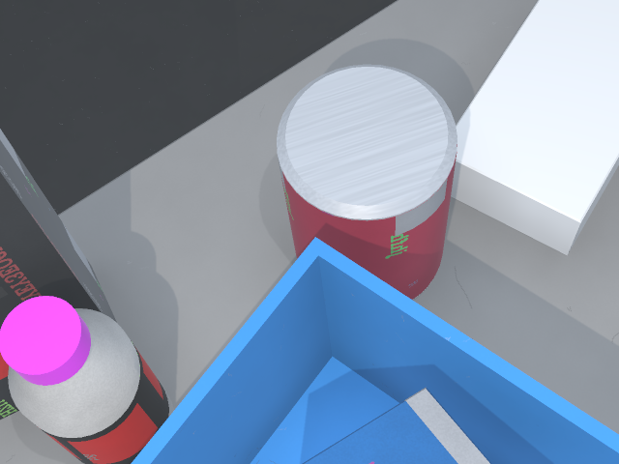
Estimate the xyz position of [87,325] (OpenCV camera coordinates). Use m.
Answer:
(-0.084, 0.035, 0.367)

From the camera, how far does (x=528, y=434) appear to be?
366 mm

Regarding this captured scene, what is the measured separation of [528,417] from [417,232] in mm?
92

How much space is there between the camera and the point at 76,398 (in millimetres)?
362

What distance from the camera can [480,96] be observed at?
48.1 centimetres

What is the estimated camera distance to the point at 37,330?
0.348 metres

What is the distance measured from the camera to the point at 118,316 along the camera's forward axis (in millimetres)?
483

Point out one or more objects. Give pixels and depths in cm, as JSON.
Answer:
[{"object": "can", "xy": [370, 171], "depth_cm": 38.4}]

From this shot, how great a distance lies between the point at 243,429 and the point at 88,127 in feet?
3.354

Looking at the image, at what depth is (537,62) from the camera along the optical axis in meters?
0.488

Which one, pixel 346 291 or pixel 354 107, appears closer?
pixel 346 291

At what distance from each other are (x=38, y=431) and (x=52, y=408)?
0.350ft

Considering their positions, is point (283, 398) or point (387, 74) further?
point (283, 398)

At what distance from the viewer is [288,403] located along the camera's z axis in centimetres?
44.3

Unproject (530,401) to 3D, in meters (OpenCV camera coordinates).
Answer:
(0.077, 0.059, 0.336)

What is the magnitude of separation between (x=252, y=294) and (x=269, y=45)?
3.161ft

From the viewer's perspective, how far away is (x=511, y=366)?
0.335m

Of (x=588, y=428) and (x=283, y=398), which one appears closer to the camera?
(x=588, y=428)
